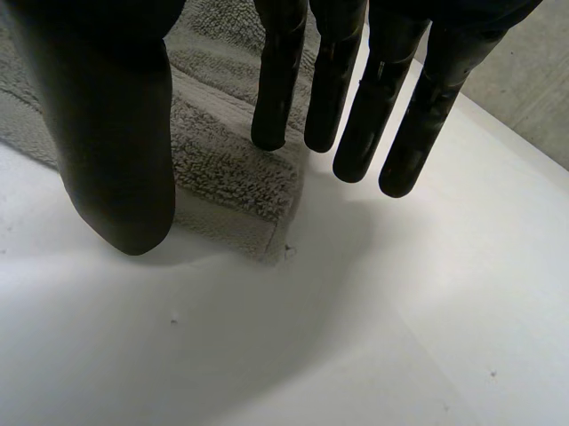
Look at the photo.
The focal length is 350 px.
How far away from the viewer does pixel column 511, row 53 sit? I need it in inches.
From the lens, pixel column 511, row 53 is about 21.9 in away.

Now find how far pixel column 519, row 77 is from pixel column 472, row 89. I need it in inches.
As the crow flies, pixel column 472, row 89 to pixel column 519, row 77 is 2.8 in.

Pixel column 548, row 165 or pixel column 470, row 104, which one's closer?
Comparing pixel column 470, row 104 and pixel column 548, row 165, the smaller distance from the camera belongs to pixel column 548, row 165.

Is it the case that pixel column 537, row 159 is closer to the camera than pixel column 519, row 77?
yes

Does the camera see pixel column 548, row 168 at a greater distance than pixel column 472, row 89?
no

